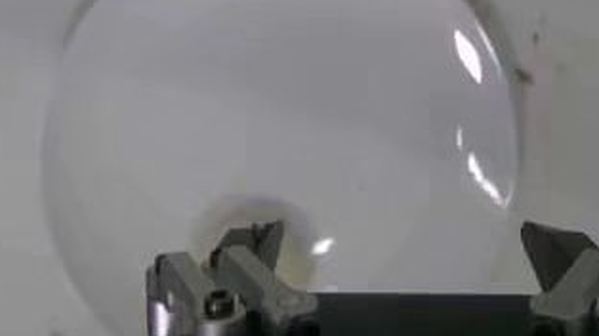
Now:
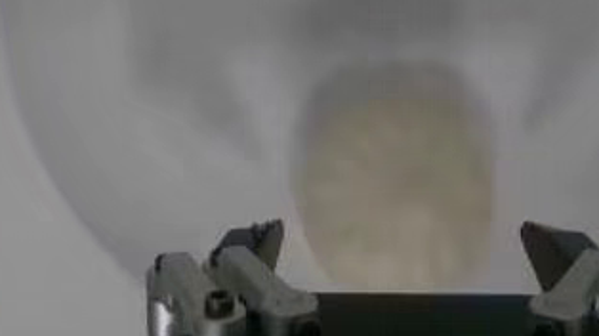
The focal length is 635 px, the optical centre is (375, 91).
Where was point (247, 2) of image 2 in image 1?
[193, 137]
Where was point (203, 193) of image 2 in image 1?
[127, 246]
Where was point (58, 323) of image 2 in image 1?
[9, 299]
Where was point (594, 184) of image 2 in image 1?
hidden
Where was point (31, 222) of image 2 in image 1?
[15, 232]
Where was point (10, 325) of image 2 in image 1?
out of view
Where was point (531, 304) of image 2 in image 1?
on the gripper
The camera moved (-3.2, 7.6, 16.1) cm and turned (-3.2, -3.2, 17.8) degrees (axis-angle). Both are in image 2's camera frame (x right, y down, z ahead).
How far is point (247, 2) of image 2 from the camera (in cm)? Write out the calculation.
Same point in image 1: (193, 137)
Lens distortion: small
Without the rotation = (193, 137) rotated by (3.2, 3.2, -17.8) degrees = (248, 149)
Shift in y = 149 − 2 = 147 px
Pixels from centre = 149 − 91 = 58 px
Depth = (focal length × move down − pixels from centre × move ahead) ÷ shift = (635 × 7.6 − 58 × 16.1) ÷ 147 = (4826 − 933.8) ÷ 147 = 3892.2 ÷ 147 = 26.5 cm
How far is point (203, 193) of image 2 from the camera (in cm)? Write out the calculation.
Same point in image 1: (127, 246)
Lens distortion: small
Without the rotation = (127, 246) rotated by (3.2, 3.2, -17.8) degrees = (221, 268)
Shift in y = 268 − 193 = 75 px
Pixels from centre = 268 − 91 = 177 px
Depth = (focal length × move down − pixels from centre × move ahead) ÷ shift = (635 × 7.6 − 177 × 16.1) ÷ 75 = (4826 − 2849.7) ÷ 75 = 1976.3 ÷ 75 = 26.4 cm
